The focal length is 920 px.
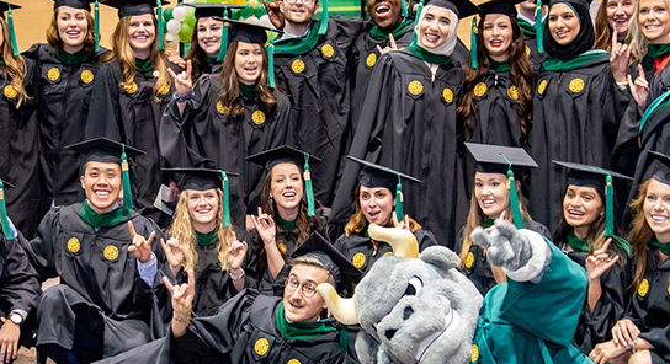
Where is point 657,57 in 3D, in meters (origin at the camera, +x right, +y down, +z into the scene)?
(1.76, -0.68, 5.11)

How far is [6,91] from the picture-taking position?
17.6 ft

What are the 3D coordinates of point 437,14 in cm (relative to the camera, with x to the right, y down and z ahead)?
(54, -88, 487)

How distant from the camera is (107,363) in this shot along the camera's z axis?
373 centimetres

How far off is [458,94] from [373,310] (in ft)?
7.26

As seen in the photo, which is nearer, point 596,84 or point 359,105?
point 596,84

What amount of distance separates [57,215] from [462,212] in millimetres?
2125

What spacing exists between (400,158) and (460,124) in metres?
0.37

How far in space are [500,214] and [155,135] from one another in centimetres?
237

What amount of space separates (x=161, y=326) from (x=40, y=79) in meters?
2.08

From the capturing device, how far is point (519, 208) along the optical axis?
402 cm

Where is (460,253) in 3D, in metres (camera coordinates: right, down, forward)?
(0.57, 0.33, 4.23)

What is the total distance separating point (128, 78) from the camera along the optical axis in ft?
18.1

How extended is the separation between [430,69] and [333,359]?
6.23 ft

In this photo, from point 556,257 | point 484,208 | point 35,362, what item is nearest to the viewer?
point 556,257

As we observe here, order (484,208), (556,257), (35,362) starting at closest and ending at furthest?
(556,257) < (484,208) < (35,362)

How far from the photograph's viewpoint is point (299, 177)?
4.52 meters

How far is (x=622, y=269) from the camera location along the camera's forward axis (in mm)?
3866

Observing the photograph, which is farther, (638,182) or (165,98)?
(165,98)

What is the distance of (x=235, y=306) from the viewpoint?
3789 millimetres

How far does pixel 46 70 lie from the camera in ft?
18.2

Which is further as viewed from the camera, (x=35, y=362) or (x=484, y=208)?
(x=35, y=362)

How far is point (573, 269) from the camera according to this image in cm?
301
